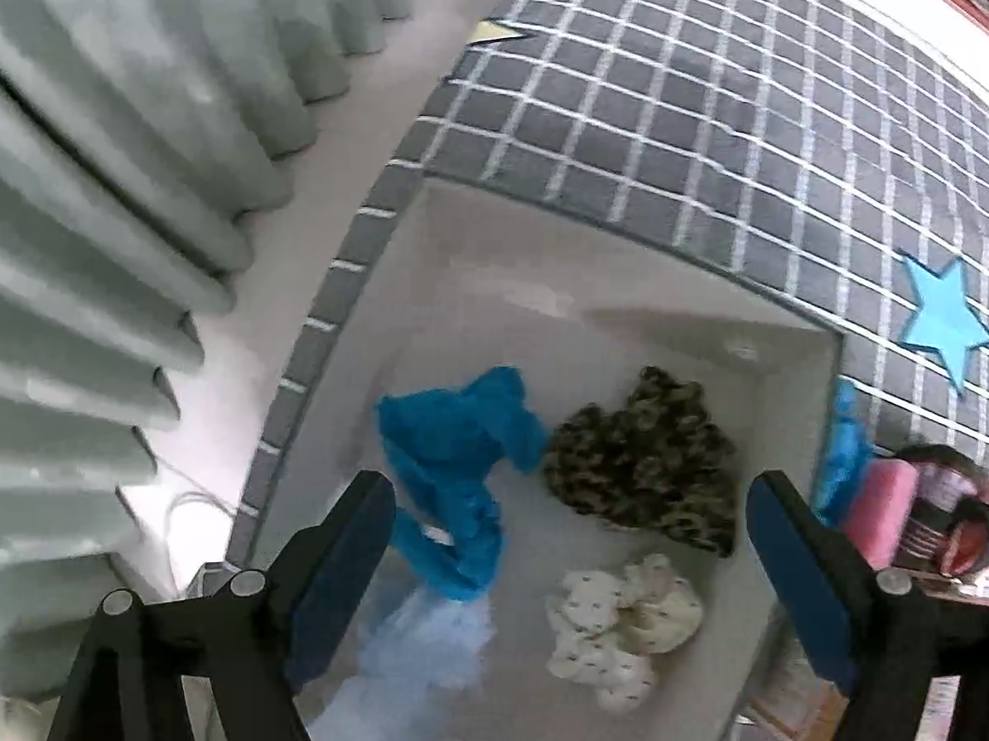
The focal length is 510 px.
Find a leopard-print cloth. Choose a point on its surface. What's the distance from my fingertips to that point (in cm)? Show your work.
Where the fingertips would meet: pixel (569, 474), depth ≈ 13.1 cm
Leopard-print cloth: pixel (641, 457), depth ≈ 23.8 cm
Ahead = object depth - fingertip depth = 23.8 - 13.1 = 10.7 cm
Right of the fingertips ≈ 3.4 cm
Down from the fingertips ≈ 2.1 cm
Total distance = √(ahead² + right² + down²) = √(10.7² + 3.4² + 2.1²) = 11.4 cm
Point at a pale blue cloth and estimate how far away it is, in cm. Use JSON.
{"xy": [409, 689], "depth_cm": 18.0}
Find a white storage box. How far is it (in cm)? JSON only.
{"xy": [500, 242], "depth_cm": 24.4}
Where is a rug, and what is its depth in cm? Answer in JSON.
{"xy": [749, 109], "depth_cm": 35.0}
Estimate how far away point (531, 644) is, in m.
0.238
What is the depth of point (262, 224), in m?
0.838
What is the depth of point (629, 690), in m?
0.192
